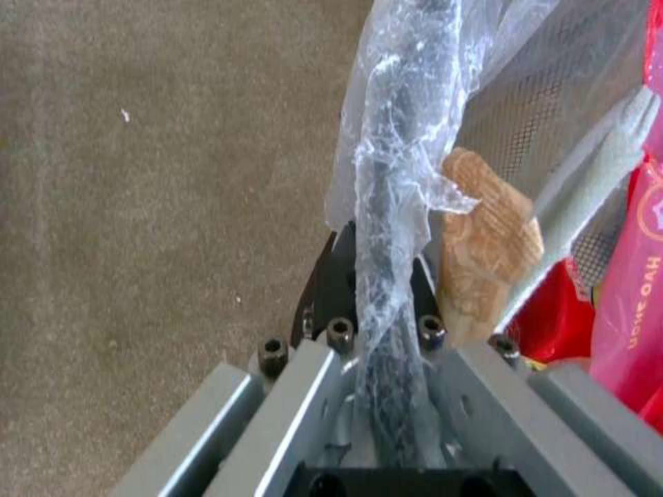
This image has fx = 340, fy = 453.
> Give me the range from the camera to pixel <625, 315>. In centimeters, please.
18.8 centimeters.
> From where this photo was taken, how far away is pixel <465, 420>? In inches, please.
3.3 inches.
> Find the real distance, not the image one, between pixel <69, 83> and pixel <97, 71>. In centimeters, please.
3.5 centimeters.
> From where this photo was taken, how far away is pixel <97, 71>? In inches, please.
17.2 inches.
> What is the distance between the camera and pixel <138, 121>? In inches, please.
16.9 inches.
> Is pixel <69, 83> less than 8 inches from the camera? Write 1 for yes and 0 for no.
0
